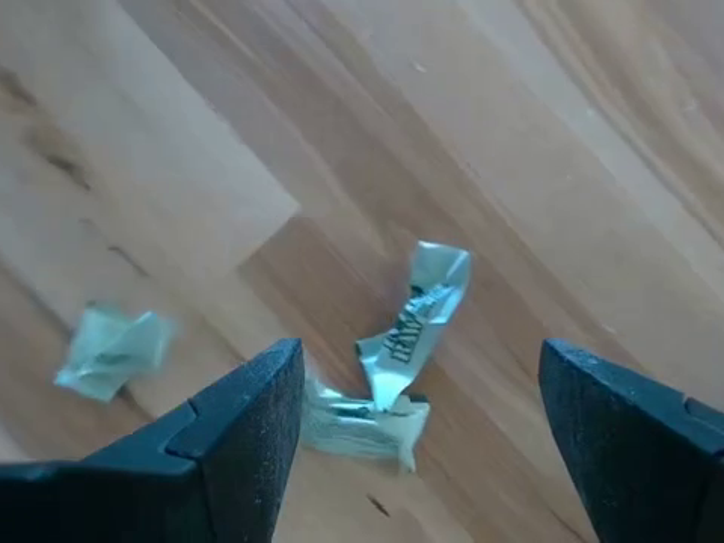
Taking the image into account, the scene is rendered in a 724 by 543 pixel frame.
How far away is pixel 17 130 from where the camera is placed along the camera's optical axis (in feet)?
0.575

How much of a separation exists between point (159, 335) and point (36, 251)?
0.171 ft

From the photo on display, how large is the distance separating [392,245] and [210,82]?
0.279ft

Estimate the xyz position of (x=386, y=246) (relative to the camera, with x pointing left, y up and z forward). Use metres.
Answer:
(-0.009, 0.009, 0.171)

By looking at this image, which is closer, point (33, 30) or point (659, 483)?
point (659, 483)

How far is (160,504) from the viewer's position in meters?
0.051

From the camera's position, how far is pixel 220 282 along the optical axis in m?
0.173

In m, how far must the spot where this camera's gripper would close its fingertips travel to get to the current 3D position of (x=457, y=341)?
0.064

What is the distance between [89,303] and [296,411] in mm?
113

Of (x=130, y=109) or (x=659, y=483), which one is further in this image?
(x=130, y=109)

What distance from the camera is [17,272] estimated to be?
0.175 m

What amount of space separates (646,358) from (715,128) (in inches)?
3.31

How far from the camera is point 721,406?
166 millimetres

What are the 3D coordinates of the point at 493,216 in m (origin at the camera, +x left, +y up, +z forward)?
(-0.046, 0.019, 0.169)

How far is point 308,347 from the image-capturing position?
0.564 feet

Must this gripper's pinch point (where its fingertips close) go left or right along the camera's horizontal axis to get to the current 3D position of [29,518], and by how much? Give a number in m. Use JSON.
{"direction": "left", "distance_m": 0.040}

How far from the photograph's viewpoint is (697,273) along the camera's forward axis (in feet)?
0.544

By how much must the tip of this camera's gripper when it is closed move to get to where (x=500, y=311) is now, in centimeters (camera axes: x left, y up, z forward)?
(-3.3, 0.5, 6.1)

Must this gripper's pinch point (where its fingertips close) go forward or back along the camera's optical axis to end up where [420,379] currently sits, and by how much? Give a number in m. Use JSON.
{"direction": "forward", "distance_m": 0.062}

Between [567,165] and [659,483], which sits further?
[567,165]

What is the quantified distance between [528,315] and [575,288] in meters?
0.019

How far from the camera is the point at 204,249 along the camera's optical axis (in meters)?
0.173

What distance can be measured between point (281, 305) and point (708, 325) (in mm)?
150

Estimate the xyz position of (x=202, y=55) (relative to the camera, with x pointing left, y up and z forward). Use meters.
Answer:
(0.055, 0.075, 0.172)

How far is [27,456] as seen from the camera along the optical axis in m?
0.176
